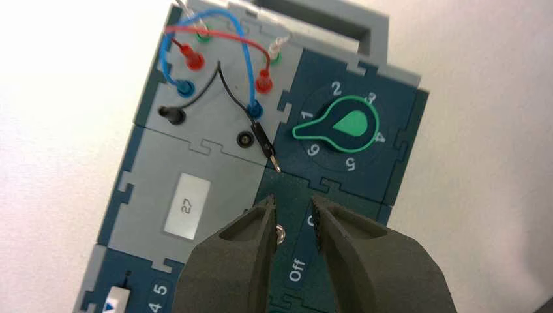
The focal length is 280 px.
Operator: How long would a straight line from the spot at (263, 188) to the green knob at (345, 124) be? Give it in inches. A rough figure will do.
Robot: about 3 inches
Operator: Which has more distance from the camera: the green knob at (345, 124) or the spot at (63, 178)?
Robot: the spot at (63, 178)
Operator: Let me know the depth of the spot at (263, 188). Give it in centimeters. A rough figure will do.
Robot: about 23 centimeters
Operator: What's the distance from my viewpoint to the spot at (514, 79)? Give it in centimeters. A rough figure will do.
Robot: about 32 centimeters
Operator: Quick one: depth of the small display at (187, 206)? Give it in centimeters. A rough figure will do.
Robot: about 22 centimeters
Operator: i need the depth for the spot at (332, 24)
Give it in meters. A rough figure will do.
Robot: about 0.24 meters
